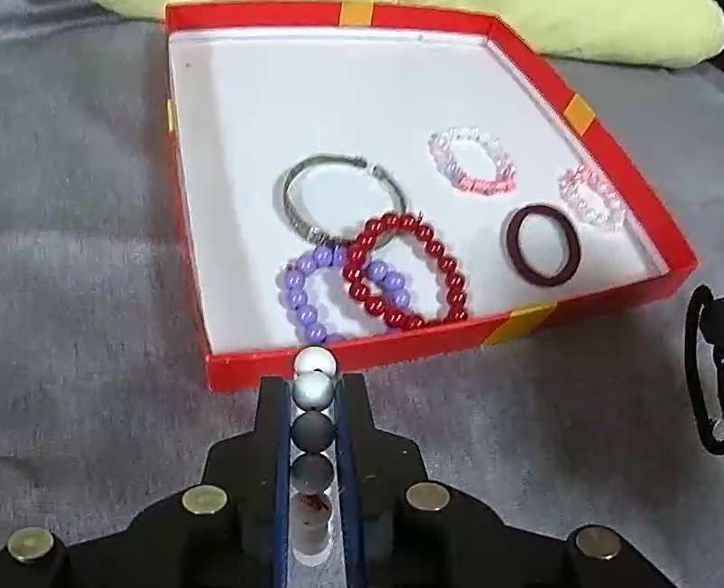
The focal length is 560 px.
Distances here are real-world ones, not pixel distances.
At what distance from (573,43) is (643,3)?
4.06 inches

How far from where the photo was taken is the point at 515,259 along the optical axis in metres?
0.276

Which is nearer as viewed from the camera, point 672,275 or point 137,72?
point 672,275

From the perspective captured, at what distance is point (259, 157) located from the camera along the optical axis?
0.288m

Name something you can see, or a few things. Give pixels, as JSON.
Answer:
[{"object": "red bead bracelet", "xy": [449, 273]}, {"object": "maroon ring", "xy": [513, 246]}, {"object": "silver bangle", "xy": [294, 181]}]

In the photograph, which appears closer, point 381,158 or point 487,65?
point 381,158

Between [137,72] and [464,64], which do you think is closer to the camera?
[137,72]

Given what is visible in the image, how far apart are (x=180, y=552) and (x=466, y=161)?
29.0 centimetres

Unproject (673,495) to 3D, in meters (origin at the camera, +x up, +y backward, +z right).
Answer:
(-0.098, -0.223, 0.150)

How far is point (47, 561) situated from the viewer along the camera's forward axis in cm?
5.8

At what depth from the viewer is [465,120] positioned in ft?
1.133

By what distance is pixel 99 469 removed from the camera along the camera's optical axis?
181mm

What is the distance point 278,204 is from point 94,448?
14.6 cm

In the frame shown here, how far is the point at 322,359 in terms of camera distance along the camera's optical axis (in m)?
0.132

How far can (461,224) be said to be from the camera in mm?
287

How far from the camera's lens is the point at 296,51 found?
0.356 metres

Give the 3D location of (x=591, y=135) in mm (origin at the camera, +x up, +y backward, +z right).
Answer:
(103, -343, 157)

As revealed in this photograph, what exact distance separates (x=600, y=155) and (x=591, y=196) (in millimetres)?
34
